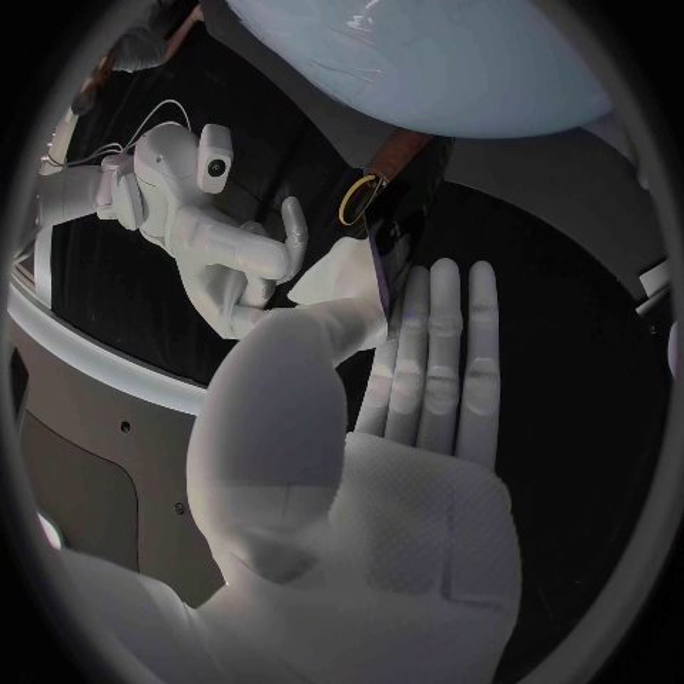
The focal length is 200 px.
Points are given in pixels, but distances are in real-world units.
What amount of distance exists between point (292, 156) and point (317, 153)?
13.0 centimetres

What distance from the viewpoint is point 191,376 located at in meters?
1.200

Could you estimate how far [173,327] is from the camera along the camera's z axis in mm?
945

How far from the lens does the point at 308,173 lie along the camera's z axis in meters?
0.891

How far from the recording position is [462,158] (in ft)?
0.689

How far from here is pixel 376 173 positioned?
0.797 feet

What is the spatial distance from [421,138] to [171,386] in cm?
168.7

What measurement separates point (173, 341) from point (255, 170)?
999 mm

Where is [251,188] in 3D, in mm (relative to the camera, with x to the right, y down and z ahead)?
(-482, -646, 824)

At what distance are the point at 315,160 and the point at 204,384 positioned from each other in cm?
147.5

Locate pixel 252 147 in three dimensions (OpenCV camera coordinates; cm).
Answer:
(-45.0, -77.6, 71.1)

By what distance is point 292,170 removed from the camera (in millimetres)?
855

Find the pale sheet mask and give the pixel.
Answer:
[339,272]

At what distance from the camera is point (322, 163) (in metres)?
0.882

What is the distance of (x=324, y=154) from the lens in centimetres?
85.6
